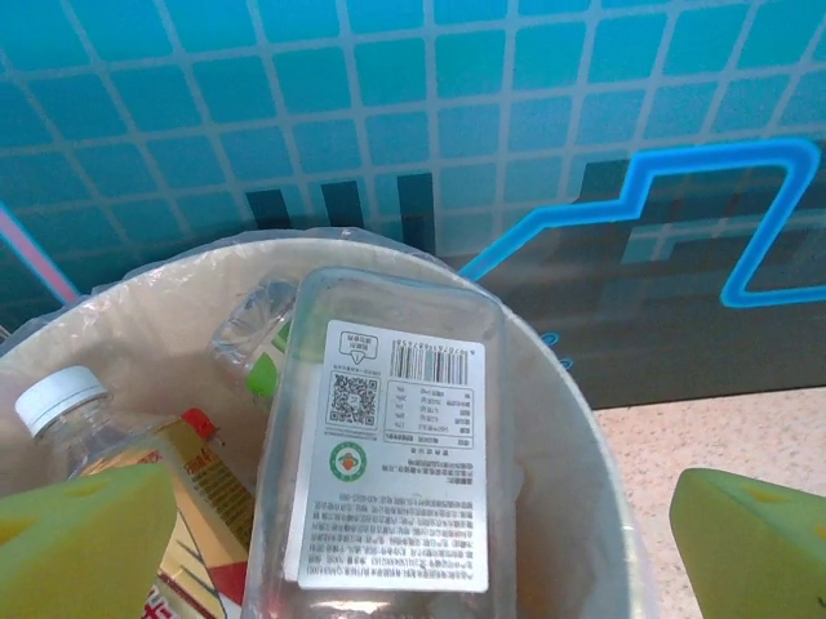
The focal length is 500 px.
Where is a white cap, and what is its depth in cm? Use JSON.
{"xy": [70, 387], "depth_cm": 21.5}
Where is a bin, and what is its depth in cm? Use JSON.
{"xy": [142, 334], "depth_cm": 24.5}
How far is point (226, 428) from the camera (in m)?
0.292
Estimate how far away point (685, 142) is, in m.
0.280
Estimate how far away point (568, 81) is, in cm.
24.9
